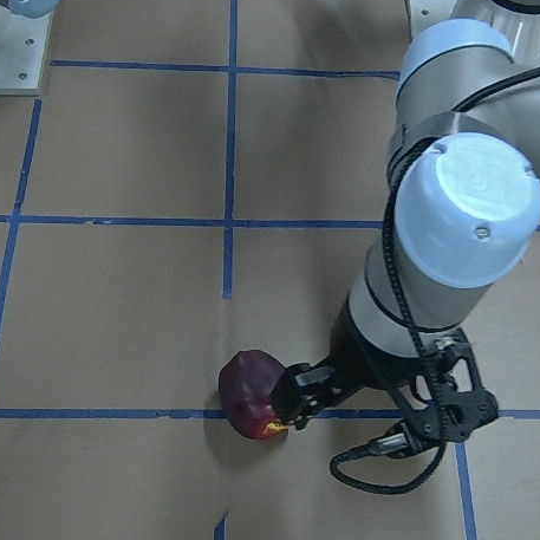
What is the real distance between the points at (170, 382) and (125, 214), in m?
0.225
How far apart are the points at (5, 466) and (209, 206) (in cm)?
37.1
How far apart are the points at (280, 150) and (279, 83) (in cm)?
11.6
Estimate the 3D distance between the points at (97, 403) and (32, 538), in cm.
14.5
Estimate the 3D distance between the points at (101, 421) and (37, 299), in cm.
16.6
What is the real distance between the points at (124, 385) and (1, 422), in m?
0.127
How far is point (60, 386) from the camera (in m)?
0.859
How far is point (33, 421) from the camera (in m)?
0.841
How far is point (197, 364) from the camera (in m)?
0.879
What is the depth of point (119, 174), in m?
1.000
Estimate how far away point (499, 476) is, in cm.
83.2
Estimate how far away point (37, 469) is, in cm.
81.6
